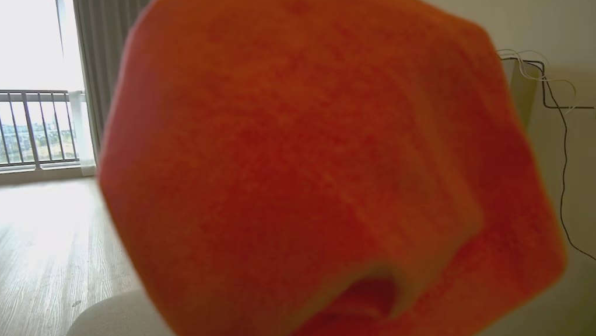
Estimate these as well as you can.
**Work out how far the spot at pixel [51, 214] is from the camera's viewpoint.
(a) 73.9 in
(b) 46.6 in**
(a) 73.9 in

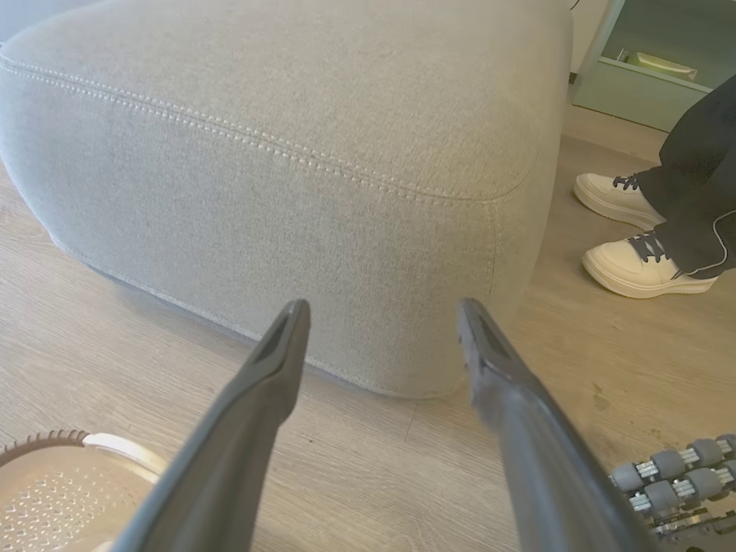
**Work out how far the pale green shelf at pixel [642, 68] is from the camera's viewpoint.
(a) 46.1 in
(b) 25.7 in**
(a) 46.1 in

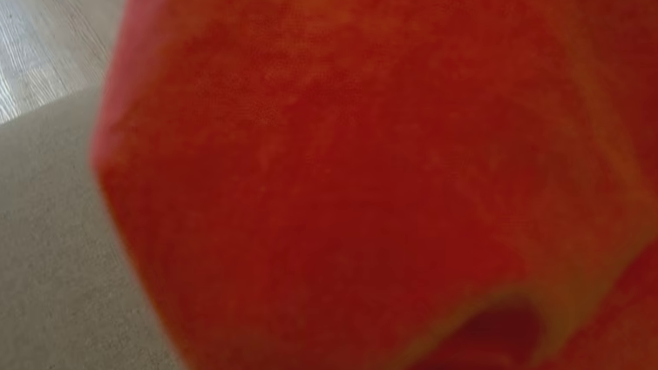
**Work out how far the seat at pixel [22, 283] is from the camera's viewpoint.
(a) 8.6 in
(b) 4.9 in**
(a) 8.6 in

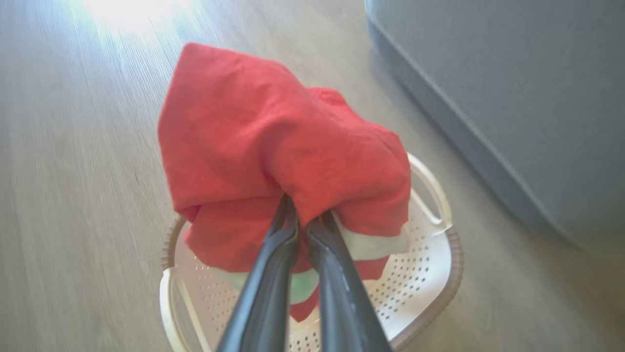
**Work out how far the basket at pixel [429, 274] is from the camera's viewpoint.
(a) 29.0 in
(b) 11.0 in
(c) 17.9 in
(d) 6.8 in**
(b) 11.0 in

